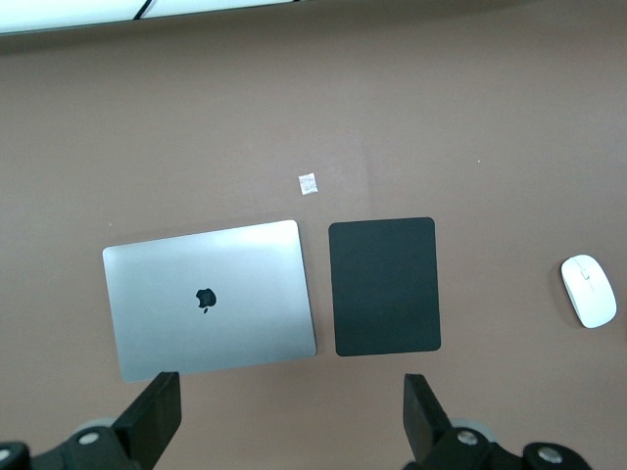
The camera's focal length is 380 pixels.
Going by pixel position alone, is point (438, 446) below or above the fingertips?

Below.

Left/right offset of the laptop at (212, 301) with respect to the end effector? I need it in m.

left 0.149

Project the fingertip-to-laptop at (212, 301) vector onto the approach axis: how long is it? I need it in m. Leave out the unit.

0.407

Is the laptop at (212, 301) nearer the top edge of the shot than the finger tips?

Yes.

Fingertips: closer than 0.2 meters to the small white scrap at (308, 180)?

No.

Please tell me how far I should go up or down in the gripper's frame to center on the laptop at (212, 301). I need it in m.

down 0.068

